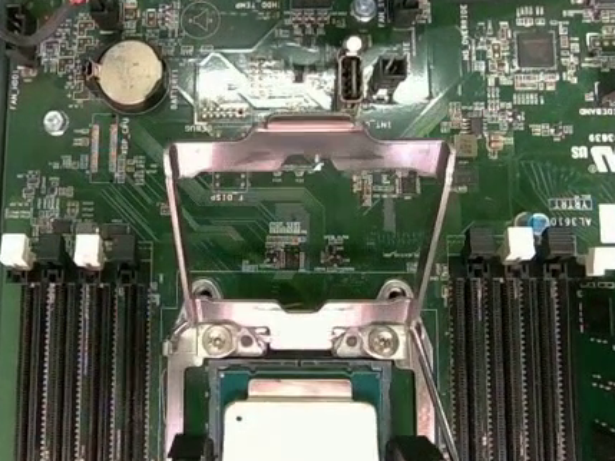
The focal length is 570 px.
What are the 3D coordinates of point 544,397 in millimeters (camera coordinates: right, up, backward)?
(65, -46, -164)

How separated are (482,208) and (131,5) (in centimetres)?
12.4

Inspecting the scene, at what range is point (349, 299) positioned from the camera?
0.17 metres

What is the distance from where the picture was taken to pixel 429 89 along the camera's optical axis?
0.17 m

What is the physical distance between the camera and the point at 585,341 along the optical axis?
0.16 meters

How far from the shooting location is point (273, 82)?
0.563ft

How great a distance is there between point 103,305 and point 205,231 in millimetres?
36

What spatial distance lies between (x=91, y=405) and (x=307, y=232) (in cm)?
7.9

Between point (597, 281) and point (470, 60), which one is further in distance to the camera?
point (470, 60)

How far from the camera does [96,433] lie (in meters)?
0.16

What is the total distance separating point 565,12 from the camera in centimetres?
17.8

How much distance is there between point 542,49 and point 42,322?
0.17 m

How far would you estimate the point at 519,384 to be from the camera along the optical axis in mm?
164

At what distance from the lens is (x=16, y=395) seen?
0.515ft

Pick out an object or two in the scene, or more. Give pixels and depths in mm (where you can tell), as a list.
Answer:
- cpu cover (228, 156)
- motherboard (516, 148): 173 mm

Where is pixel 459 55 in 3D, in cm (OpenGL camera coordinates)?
(4.6, 5.4, -17.5)
